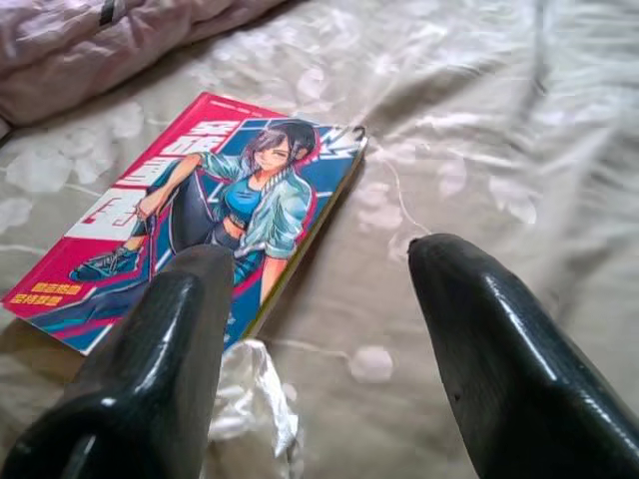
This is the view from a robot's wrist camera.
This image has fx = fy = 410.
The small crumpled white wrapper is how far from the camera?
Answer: Looks like 175 mm.
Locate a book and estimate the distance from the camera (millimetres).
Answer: [199, 219], 249 mm
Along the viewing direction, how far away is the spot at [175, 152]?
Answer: 287 mm.
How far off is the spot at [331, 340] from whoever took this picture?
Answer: 216 mm or so.
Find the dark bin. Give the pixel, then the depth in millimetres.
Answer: I don't see the dark bin anywhere in the frame.
